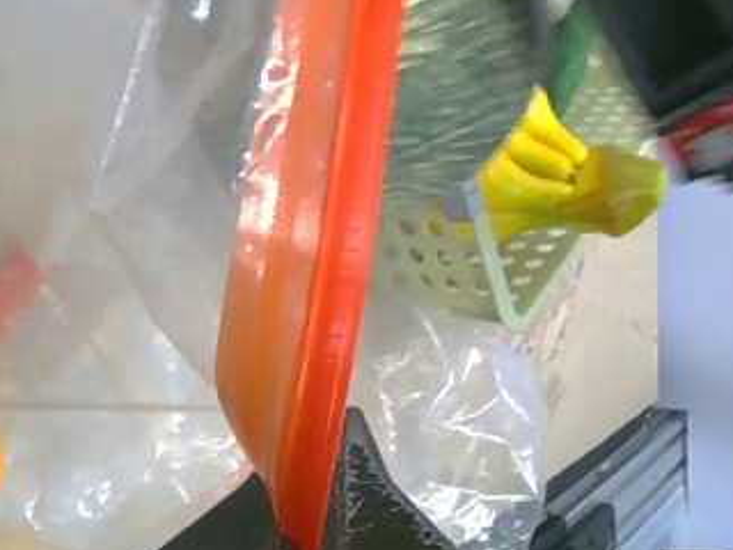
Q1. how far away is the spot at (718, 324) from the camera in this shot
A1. The camera is 31.6 inches from the spot at (718, 324).

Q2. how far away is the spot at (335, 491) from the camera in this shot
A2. The camera is 4.1 inches from the spot at (335, 491).

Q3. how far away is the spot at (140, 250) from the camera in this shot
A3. The camera is 12.3 inches from the spot at (140, 250).

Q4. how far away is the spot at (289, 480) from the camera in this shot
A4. The camera is 3.9 inches from the spot at (289, 480).

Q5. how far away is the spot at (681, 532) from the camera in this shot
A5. The camera is 33.7 inches from the spot at (681, 532).

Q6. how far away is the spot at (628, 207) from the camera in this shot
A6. The camera is 14.9 inches from the spot at (628, 207).

